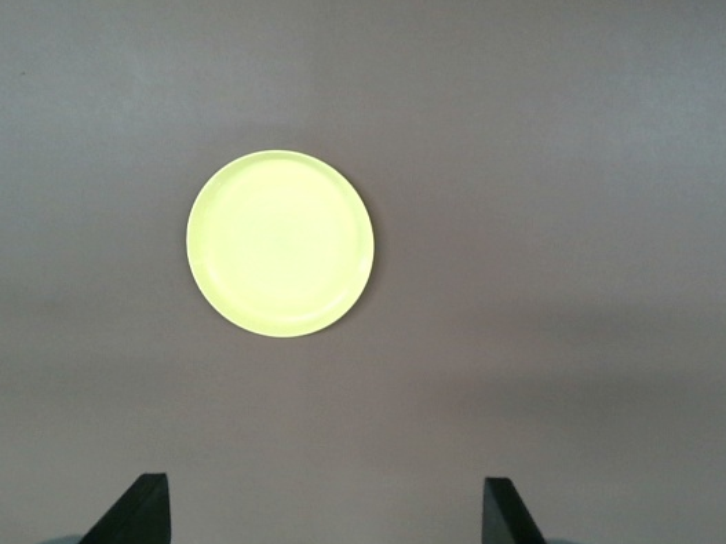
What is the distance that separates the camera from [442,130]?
0.53 meters

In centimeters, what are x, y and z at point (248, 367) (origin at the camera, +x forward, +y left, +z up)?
(56.8, 12.2, -10.2)

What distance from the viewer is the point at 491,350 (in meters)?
0.56

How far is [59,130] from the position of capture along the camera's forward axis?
0.54 metres

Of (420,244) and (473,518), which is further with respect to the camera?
(473,518)

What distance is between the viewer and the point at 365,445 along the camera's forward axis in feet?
1.89

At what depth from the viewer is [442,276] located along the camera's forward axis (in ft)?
1.80

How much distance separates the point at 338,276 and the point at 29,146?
1.103 feet

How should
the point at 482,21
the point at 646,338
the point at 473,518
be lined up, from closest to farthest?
the point at 482,21 < the point at 646,338 < the point at 473,518

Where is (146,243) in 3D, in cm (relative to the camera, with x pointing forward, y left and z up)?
(55.1, 22.3, 2.9)

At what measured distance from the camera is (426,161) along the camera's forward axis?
53.2cm

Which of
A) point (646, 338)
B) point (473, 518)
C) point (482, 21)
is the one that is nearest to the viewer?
point (482, 21)

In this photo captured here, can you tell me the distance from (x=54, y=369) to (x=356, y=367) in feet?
1.08

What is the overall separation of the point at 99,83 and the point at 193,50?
3.90 inches

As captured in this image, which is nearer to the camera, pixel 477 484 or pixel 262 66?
pixel 262 66

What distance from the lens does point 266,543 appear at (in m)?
0.60

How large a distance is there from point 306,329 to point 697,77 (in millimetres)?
453

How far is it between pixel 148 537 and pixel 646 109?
0.56 metres

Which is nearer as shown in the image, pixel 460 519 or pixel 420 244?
pixel 420 244

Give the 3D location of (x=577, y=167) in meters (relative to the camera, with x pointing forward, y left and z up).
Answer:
(0.528, -0.212, 0.103)

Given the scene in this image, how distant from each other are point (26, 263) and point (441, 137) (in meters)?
0.45

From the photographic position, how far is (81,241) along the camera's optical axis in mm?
553

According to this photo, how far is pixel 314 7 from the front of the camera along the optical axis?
513 mm
